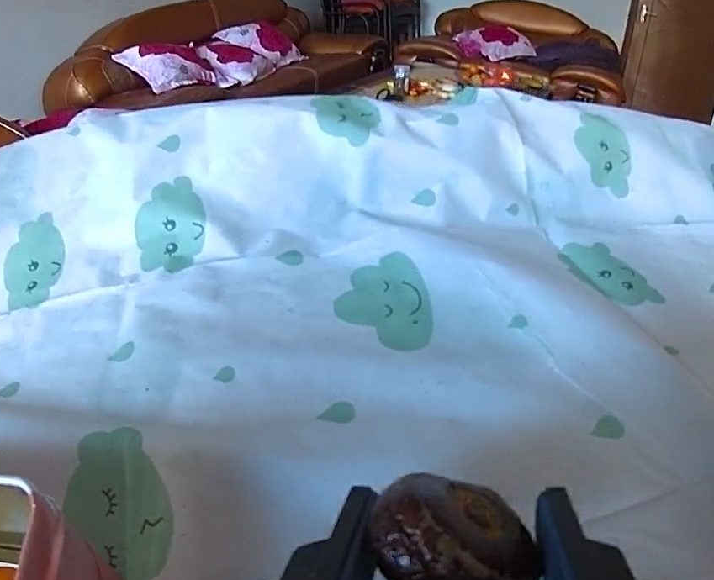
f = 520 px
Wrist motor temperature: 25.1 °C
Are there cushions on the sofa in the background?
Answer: Yes, there are cushions on the sofa.
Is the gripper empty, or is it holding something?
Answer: Holding something
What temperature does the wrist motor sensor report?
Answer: The wrist motor sensor reports a temperature of 25.1 °C.
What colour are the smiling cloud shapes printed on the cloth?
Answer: The smiling cloud shapes are green.
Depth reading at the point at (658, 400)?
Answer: 17.3 centimetres
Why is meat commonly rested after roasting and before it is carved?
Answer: Resting allows the meat to retain more of its juices when it is carved.
